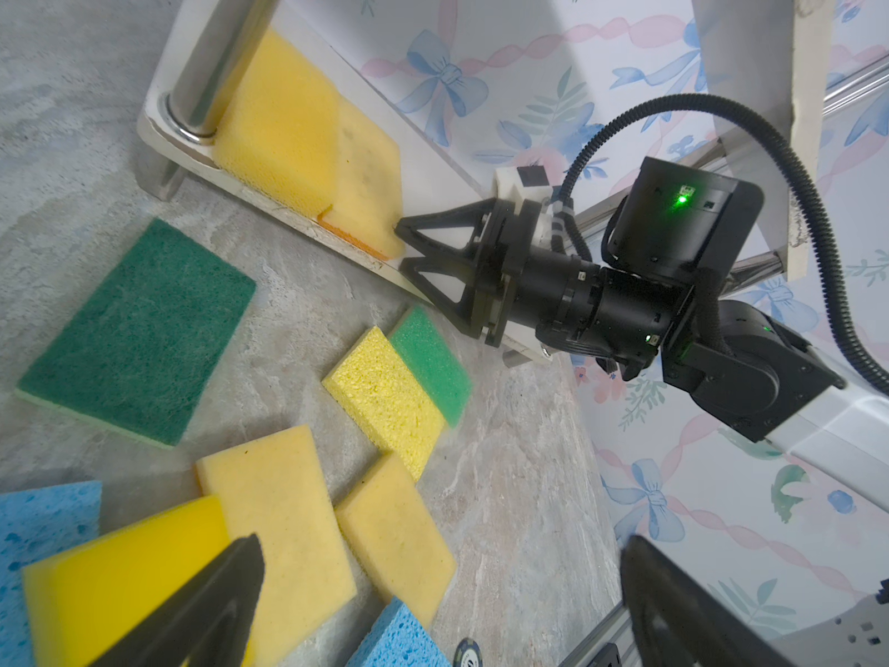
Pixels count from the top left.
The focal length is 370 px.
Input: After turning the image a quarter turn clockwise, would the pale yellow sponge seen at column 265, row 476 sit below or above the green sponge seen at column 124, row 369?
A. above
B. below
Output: B. below
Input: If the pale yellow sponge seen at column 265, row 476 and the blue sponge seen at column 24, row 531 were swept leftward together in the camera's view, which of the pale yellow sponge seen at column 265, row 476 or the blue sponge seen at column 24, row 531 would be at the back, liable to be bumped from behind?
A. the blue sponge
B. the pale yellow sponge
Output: B. the pale yellow sponge
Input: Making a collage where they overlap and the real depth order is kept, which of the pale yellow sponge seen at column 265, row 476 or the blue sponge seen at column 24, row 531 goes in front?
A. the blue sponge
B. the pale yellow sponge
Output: A. the blue sponge
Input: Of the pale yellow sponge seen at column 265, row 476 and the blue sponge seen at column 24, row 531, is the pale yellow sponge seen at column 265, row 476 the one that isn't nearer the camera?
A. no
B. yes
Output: B. yes
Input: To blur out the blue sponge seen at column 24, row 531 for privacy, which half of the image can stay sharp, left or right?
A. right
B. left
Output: A. right
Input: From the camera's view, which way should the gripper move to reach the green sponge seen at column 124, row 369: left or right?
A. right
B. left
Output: B. left
